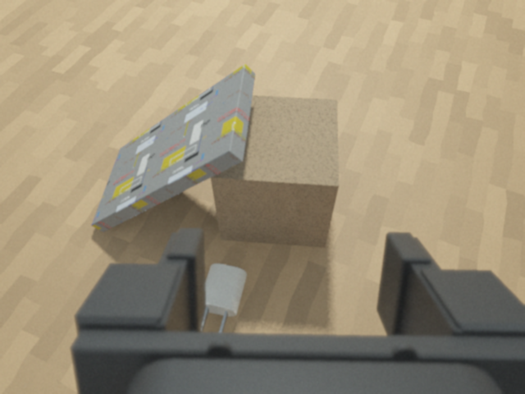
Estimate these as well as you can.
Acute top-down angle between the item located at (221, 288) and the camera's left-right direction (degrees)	78
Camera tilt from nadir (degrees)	36
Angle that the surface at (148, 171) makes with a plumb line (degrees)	50
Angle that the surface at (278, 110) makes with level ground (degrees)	0
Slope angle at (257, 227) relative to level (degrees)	90
